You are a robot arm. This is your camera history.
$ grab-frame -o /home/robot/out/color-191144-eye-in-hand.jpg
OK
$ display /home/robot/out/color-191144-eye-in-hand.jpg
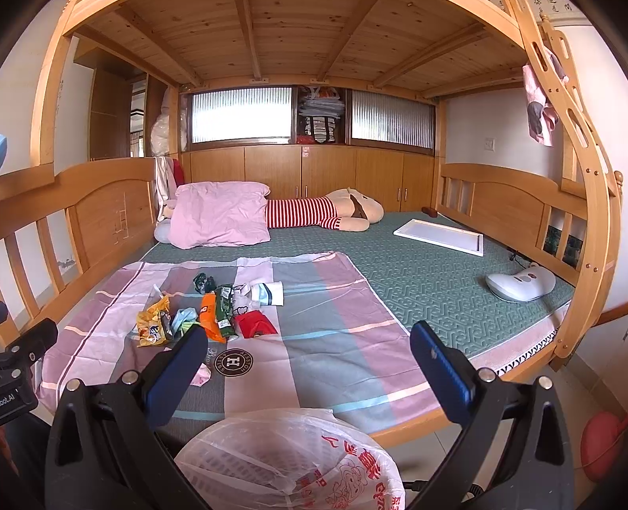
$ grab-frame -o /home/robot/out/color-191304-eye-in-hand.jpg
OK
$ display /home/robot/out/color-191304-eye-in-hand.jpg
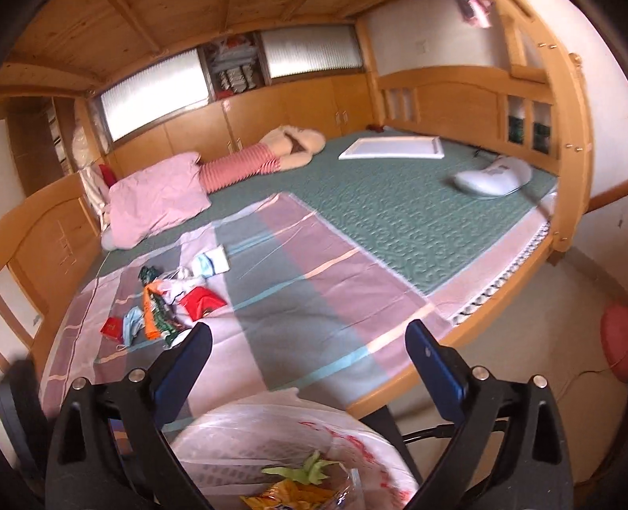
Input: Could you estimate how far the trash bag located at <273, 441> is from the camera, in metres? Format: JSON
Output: {"estimate_m": 0.244}
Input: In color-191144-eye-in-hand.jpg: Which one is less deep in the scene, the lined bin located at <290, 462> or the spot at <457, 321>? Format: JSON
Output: {"estimate": "lined bin located at <290, 462>"}
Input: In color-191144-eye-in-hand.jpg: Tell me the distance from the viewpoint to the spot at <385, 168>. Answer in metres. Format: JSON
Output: {"estimate_m": 1.653}
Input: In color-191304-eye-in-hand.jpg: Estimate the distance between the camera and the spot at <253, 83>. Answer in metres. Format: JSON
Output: {"estimate_m": 1.338}
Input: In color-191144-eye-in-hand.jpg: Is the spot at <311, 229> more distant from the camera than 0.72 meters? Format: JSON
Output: {"estimate": true}
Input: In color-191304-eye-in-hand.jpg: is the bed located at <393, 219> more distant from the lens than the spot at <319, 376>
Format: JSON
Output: {"estimate": true}
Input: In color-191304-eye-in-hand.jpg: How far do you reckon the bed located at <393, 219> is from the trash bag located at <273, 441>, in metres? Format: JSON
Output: {"estimate_m": 0.536}
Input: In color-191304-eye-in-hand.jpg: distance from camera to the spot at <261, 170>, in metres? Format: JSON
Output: {"estimate_m": 1.155}
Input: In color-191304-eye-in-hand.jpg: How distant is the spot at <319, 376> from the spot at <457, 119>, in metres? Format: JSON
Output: {"estimate_m": 1.351}
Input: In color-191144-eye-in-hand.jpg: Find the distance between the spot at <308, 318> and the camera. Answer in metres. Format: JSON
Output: {"estimate_m": 0.595}
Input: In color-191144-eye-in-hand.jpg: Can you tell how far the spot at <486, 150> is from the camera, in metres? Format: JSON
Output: {"estimate_m": 1.188}
